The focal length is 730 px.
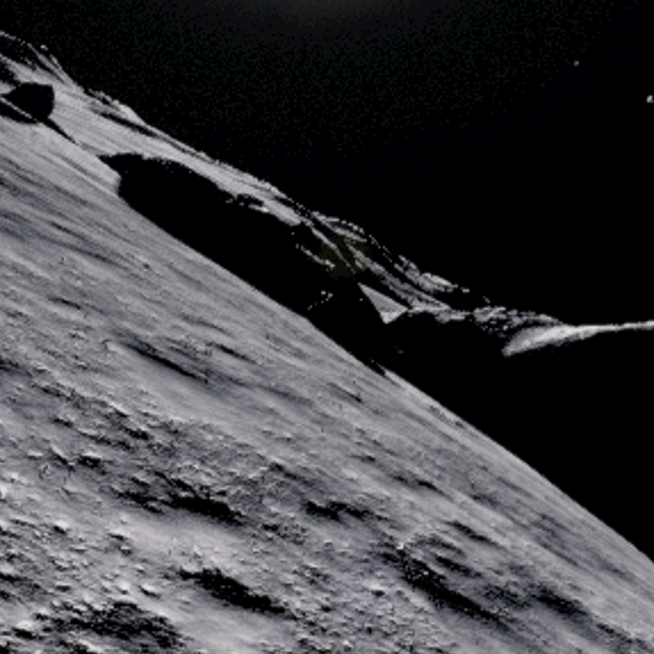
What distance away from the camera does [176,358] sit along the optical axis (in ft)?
27.9

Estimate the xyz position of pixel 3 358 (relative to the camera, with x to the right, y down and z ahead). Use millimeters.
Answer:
(-2642, 298, 6071)

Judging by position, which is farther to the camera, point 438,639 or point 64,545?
point 438,639

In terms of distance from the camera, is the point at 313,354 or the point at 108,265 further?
the point at 313,354

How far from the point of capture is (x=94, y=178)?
21.9 m

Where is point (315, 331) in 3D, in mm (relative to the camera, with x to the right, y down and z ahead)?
(-238, 197, 16833)

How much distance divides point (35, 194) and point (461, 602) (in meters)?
11.2

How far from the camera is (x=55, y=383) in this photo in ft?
20.0

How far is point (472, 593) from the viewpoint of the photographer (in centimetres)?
626

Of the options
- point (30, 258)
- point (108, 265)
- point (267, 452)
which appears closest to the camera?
point (267, 452)

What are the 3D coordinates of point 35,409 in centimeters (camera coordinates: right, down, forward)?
(-216, 64, 545)

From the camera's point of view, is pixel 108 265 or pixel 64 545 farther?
pixel 108 265

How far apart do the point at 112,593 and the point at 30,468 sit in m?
1.24

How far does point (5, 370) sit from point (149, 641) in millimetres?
3108

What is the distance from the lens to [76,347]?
721cm

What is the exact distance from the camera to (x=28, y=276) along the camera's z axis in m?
8.74

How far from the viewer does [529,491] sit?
12.6 metres

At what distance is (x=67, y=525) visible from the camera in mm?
4199

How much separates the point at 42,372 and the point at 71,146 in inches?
882

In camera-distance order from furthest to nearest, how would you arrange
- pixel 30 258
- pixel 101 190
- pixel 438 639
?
pixel 101 190 → pixel 30 258 → pixel 438 639

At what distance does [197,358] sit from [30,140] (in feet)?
47.9

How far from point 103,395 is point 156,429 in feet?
1.91

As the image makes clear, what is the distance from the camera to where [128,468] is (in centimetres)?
528
